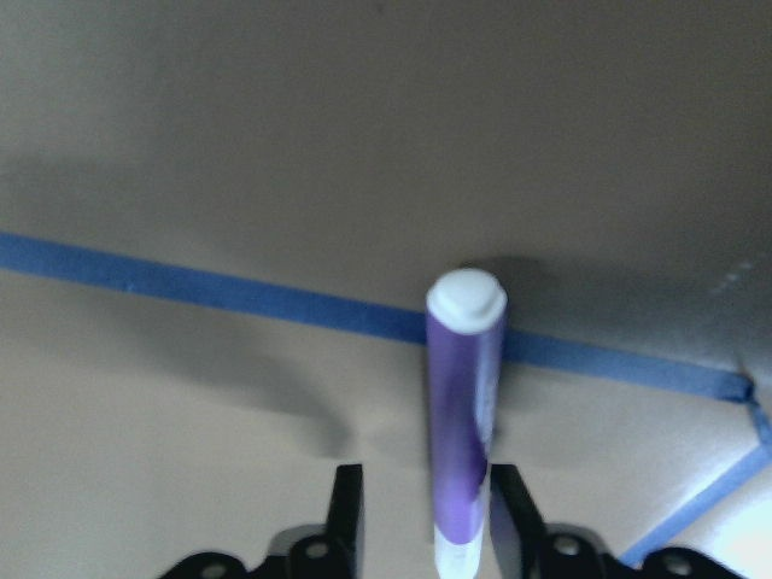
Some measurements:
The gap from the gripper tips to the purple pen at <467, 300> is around 7 centimeters.
